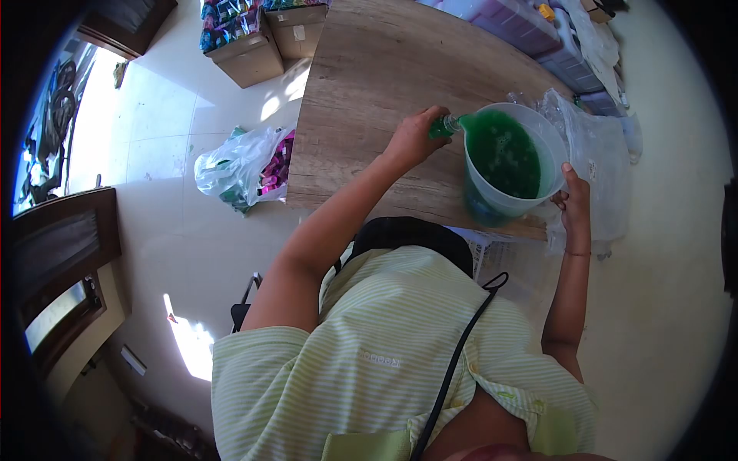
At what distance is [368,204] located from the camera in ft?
1.08

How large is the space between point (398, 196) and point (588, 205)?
384 millimetres

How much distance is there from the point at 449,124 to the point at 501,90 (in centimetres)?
33.6

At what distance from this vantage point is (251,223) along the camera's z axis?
1.15m

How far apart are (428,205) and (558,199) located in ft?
0.95

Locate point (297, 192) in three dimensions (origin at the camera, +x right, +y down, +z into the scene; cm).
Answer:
(-16.7, -9.4, 47.3)

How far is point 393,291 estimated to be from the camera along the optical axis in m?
0.21

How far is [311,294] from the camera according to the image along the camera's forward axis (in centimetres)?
27.6

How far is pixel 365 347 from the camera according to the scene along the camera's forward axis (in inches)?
6.41

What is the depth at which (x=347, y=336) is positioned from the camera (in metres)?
0.17

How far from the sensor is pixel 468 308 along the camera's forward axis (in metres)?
0.22

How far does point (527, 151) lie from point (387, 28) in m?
0.42

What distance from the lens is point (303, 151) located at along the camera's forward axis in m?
0.45

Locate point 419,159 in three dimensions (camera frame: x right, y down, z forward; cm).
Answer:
(6.6, -12.0, 35.0)

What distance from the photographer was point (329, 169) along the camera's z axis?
0.47m

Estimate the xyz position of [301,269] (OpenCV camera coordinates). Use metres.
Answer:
(-0.089, 0.037, 0.265)

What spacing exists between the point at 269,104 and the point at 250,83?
17.2 cm

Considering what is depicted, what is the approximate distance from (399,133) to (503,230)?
41.2cm
